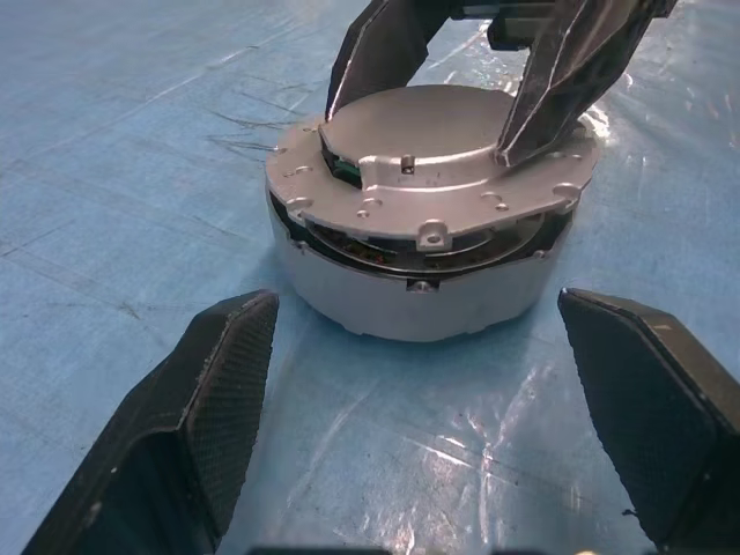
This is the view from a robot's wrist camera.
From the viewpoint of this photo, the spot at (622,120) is 0.240 meters away.
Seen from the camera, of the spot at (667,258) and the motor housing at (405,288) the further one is the spot at (667,258).
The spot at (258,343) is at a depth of 0.093 meters.
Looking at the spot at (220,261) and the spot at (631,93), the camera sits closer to the spot at (220,261).
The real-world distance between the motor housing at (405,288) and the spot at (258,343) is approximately 0.039 meters.
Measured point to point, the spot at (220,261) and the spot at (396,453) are 0.089 meters apart.
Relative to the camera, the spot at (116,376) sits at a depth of 0.128 meters.
